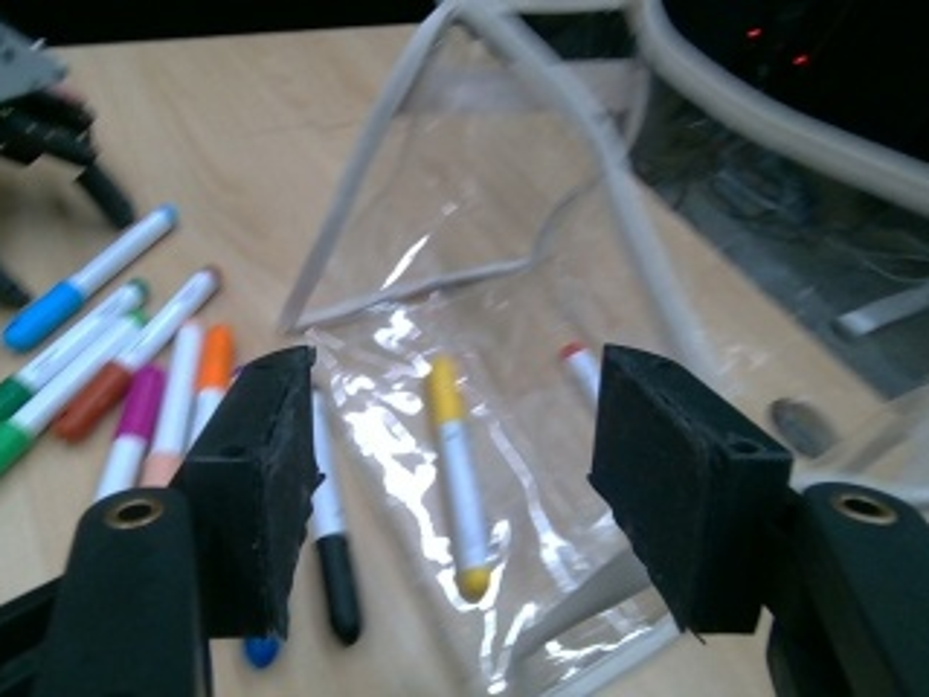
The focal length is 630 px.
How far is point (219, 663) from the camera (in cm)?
26.2
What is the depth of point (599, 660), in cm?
29.3
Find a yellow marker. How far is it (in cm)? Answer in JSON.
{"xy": [454, 471], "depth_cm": 33.0}
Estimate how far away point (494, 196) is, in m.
0.510
